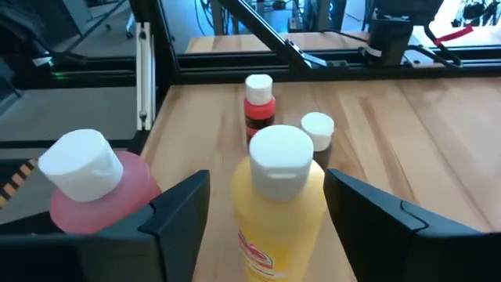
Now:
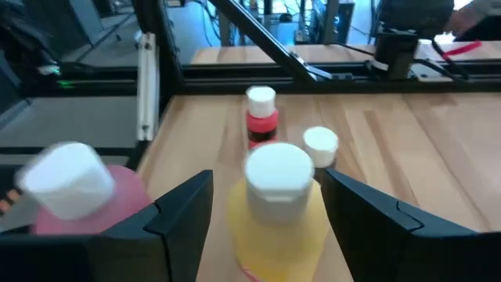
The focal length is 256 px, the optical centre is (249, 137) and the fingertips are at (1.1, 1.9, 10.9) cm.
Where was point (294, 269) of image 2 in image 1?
[295, 244]
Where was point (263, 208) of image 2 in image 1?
[267, 185]
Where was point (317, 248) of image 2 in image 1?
[315, 225]
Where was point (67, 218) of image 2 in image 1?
[82, 200]
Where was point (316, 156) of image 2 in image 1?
[314, 140]
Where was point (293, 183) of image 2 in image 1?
[296, 161]
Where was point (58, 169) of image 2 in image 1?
[71, 153]
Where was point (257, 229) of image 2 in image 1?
[261, 204]
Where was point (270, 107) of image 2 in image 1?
[268, 95]
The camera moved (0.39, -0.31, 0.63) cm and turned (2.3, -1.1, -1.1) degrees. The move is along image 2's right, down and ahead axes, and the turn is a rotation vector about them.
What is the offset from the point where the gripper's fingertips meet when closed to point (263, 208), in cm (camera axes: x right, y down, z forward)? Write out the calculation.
In image 1: (267, 185)
Lens distortion: small
Corrected for the turn = (267, 185) rotated by (-2.3, 1.1, 1.1) degrees = (271, 196)
Disparity in y = 196 - 208 = -12 px
Pixels from centre = 196 - 137 = 59 px
Depth = (focal length * move down - pixels from centre * move ahead) / disparity = (256 * (-0.31) - 59 * 0.63) / (-12) = (-79.36 - 37.17) / (-12) = -116.53 / (-12) = 9.7 cm
Right of the camera = (x - centre x) * depth / focal length = (263 - 249) * 9.7 / 256 = 0.5 cm
Down from the camera = (y - centre y) * depth / focal length = (208 - 137) * 9.7 / 256 = 2.7 cm
From the fingertips = (right, down, depth) - fingertips = (0.5, 2.7, 9.7) - (1.1, 1.9, 10.9) = (-0.6, 0.8, -1.2) cm
If I closed now, would that point be between the fingertips? yes
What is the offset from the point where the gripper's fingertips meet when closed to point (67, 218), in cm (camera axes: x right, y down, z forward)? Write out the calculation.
In image 1: (82, 200)
Lens distortion: small
Corrected for the turn = (82, 200) rotated by (-2.3, 1.1, 1.1) degrees = (86, 207)
Disparity in x = 86 - 67 = 19 px
Pixels from centre = 86 - 249 = -163 px
Depth = (focal length * move right - pixels from centre * move ahead) / disparity = (256 * 0.39 - (-163) * 0.63) / 19 = (99.84 - (-102.69)) / 19 = 202.53 / 19 = 10.7 cm
Right of the camera = (x - centre x) * depth / focal length = (67 - 249) * 10.7 / 256 = -7.6 cm
Down from the camera = (y - centre y) * depth / focal length = (218 - 137) * 10.7 / 256 = 3.4 cm
From the fingertips = (right, down, depth) - fingertips = (-7.6, 3.4, 10.7) - (1.1, 1.9, 10.9) = (-8.7, 1.5, -0.2) cm
If I closed now, would that point be between the fingertips? no
